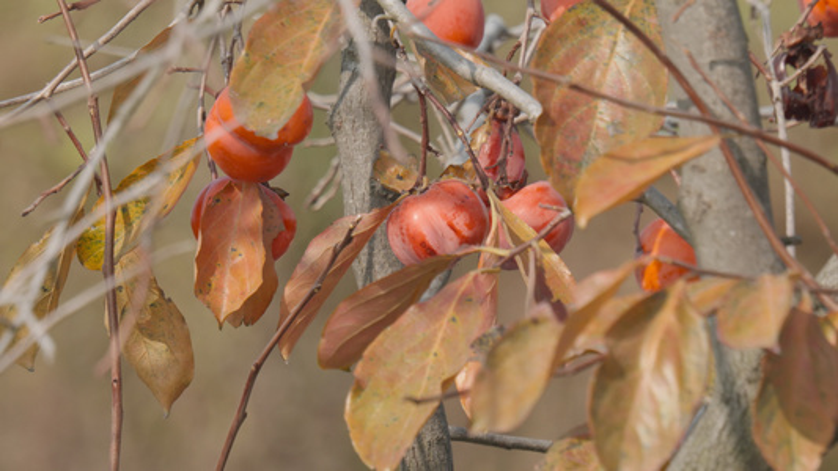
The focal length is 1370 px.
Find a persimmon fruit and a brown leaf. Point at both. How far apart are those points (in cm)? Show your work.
Persimmon fruit: pixel (250, 145), depth ≈ 76.6 cm
Brown leaf: pixel (153, 333), depth ≈ 79.8 cm
Offset in the image plane ≈ 12.3 cm
Depth offset = 79.8 − 76.6 = 3.2 cm
Straight-line distance = √(offset in the image plane² + depth offset²) = √(12.3² + 3.2²) = 12.7 cm
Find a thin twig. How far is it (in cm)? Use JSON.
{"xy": [500, 440], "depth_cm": 86.7}
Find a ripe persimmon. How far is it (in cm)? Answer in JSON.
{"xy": [271, 195], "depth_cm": 81.3}
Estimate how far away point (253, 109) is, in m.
0.66
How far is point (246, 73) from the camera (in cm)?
66.4
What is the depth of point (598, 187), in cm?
54.6
